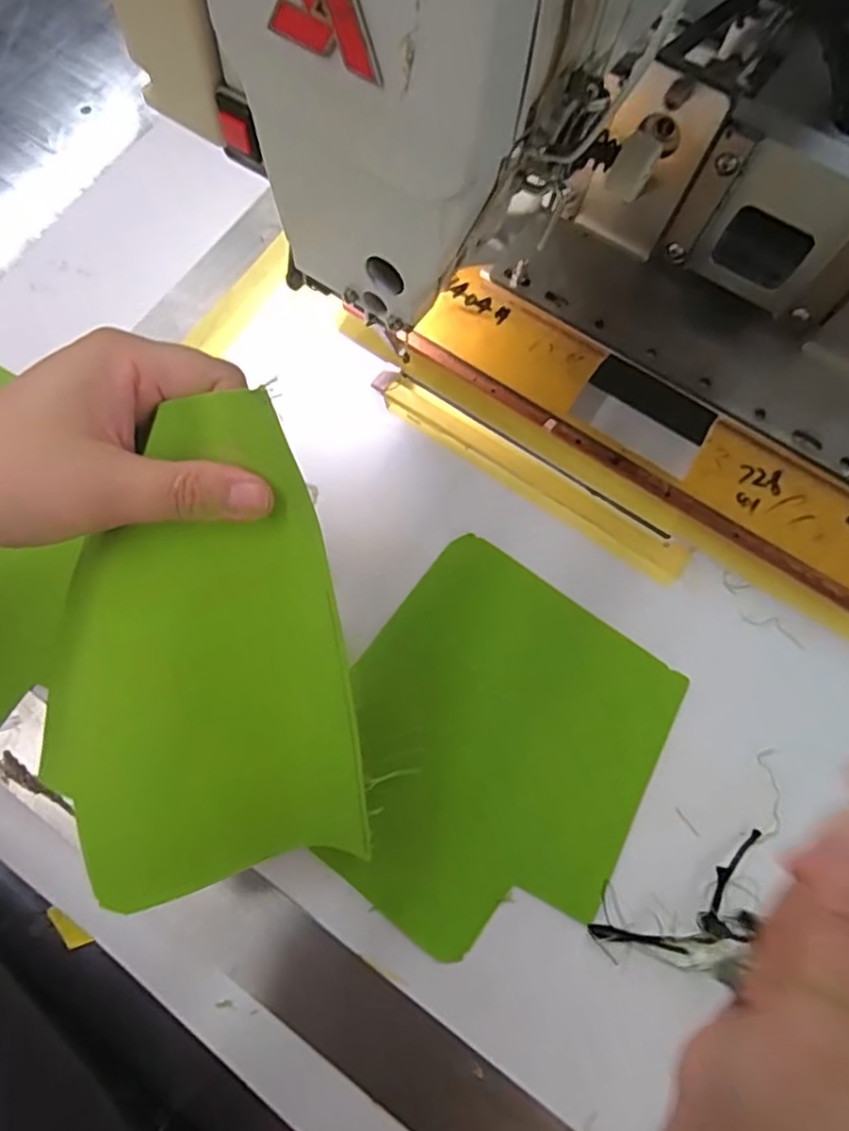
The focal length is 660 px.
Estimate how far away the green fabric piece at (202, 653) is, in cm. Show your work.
Edges: (162, 404), (259, 863)
Actual size ≈ 16.2 cm
Size in pixels = √((259 - 162)² + (863 - 404)²) = 469 px
Distance = focal length · actual size / size in pixels = 660 · 16.2 / 469 = 22.8 cm
